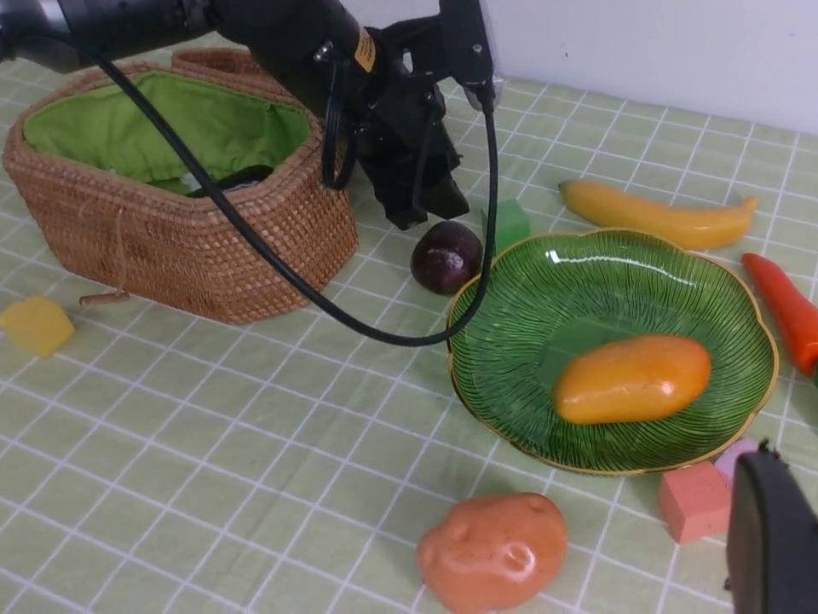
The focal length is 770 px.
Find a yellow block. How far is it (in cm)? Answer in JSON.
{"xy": [35, 324], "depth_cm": 62.5}
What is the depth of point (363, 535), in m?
0.525
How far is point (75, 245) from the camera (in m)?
0.660
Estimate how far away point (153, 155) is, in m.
0.709
